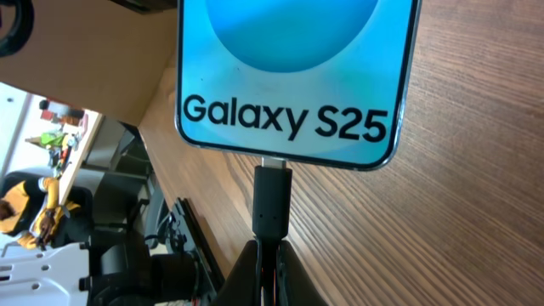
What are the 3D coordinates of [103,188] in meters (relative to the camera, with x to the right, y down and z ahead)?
(-1.378, 0.299, 2.272)

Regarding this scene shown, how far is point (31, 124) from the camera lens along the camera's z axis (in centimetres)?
186.4

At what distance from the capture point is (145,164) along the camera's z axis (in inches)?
88.81

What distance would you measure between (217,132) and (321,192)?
0.238 m

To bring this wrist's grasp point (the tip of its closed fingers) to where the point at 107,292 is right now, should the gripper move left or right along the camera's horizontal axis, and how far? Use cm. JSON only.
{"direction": "left", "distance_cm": 16.2}

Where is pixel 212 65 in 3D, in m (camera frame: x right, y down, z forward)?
(-0.018, -0.027, 0.087)

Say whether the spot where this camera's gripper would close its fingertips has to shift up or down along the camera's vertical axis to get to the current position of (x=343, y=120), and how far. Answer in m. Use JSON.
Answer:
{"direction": "up", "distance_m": 0.044}

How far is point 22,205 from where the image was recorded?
1.866m

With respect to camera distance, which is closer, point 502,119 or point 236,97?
point 236,97

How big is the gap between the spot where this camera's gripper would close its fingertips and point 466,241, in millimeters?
192

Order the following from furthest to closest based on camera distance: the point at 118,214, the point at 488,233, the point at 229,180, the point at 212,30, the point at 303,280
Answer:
the point at 118,214, the point at 229,180, the point at 488,233, the point at 212,30, the point at 303,280

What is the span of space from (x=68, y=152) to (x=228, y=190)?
1.907 meters

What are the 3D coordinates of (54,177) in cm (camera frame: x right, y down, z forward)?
(-151.1, 17.6, 192.3)

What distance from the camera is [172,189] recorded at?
1.825ft

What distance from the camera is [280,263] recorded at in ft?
0.260

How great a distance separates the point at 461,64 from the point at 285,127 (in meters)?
0.237

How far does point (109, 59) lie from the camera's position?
26.39 inches

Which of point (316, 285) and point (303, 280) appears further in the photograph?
point (316, 285)

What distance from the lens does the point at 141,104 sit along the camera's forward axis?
0.765 meters

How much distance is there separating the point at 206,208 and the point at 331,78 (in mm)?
417

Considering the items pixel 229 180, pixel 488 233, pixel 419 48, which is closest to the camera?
pixel 488 233

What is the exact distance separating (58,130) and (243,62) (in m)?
2.360

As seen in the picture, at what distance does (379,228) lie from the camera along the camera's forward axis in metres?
0.256

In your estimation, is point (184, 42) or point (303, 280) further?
point (184, 42)

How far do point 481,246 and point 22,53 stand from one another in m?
0.834

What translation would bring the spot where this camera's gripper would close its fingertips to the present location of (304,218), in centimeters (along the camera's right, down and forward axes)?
(4.1, 4.1, 22.3)

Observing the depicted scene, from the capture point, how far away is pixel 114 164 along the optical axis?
6.861 ft
